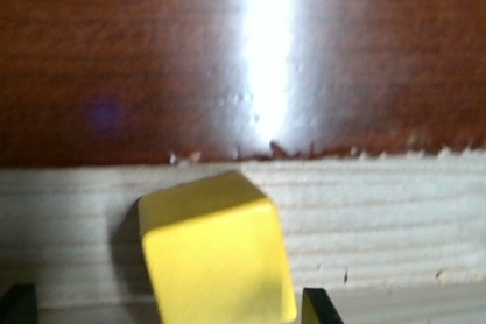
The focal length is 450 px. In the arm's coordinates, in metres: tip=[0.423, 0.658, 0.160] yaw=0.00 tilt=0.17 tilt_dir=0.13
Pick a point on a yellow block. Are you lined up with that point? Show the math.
Yellow block: at (212, 238)
Going straight down, the gripper lands at: (173, 298)
Gap right in the image ≈ 0.013 m
Gap up in the image ≈ 0.025 m
Image right, in the arm's axes = (cos(yaw), sin(yaw)) = (cos(0.00), sin(0.00)) = (1.000, 0.000)
Image up, in the arm's axes = (-sin(yaw), cos(yaw)) = (0.000, 1.000)
Move = gap right × image right + gap up × image up = 0.013 × (1.000, 0.000) + 0.025 × (0.000, 1.000) = (0.013, 0.025) m
Target = tip + move = (0.423, 0.658) + (0.013, 0.025) = (0.436, 0.683) m
Distance to move = √(0.013² + 0.025²) = 0.028 m
Lined up (within 0.02 m)? 0.028 ≥ 0.02, so no
